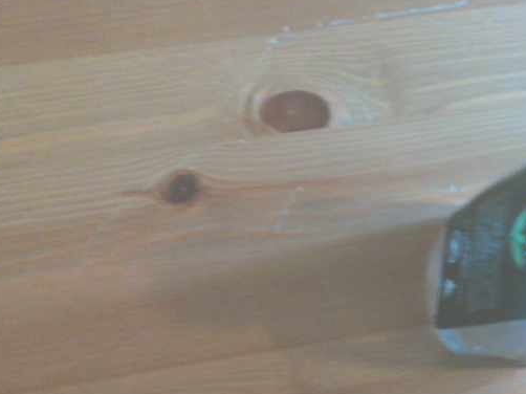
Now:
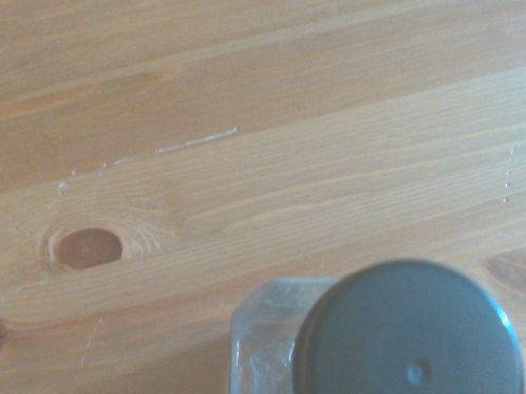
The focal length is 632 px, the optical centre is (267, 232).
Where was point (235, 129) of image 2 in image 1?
[465, 1]
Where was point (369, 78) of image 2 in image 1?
out of view
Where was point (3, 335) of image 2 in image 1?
[197, 190]
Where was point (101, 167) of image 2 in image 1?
[314, 25]
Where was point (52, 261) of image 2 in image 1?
[256, 120]
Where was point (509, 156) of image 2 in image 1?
out of view
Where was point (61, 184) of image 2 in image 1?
[272, 40]
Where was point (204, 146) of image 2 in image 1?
[429, 15]
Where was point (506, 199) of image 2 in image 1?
out of view
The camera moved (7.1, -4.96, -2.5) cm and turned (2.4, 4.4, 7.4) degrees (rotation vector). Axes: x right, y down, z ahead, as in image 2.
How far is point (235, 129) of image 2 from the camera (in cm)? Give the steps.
In image 1: (465, 1)
Lens distortion: small
With the camera's turn undone = (465, 1) rotated by (-2.4, -4.4, -7.4) degrees = (382, 15)
Disparity in x = 382 - 235 = 147 px
Pixels from centre = 382 - 267 = 115 px
Depth = (focal length * move right - pixels from centre * move ahead) / disparity = (632 * 7.1 - 115 * (-2.5)) / 147 = (4487.2 - (-287.5)) / 147 = 4774.7 / 147 = 32.5 cm
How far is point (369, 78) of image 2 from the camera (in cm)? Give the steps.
In image 1: out of view, so can't triangulate
Estimated depth: about 34.0 cm
